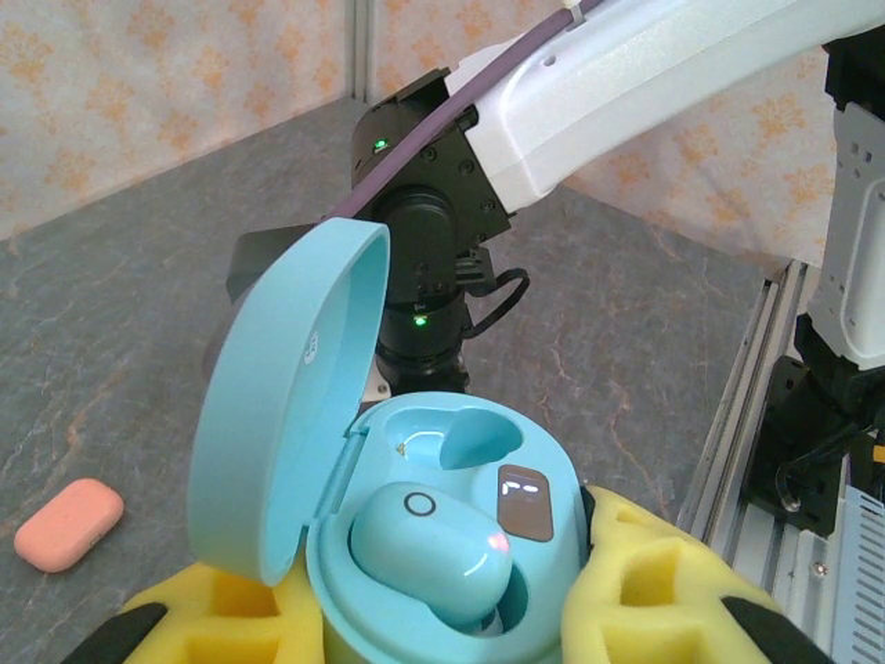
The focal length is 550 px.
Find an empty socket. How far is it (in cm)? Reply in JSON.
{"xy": [463, 440], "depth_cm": 10.4}
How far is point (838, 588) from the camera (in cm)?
40.5
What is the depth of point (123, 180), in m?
0.670
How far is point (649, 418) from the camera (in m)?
0.501
